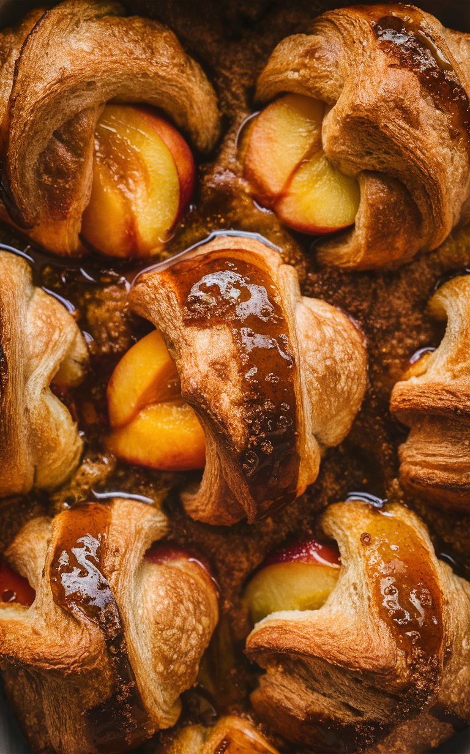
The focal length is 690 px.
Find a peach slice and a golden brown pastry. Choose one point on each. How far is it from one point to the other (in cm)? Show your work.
Peach slice: at (136, 182), depth ≈ 22.6 cm
Golden brown pastry: at (253, 373), depth ≈ 20.1 cm
Difference across the image ≈ 7.3 cm
Depth difference = 22.6 - 20.1 = 2.5 cm
Straight-line distance = √(difference across the image² + depth difference²) = √(7.3² + 2.5²) = 7.7 cm
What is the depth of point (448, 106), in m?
0.211
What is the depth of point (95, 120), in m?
0.217
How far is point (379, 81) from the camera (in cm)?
20.7
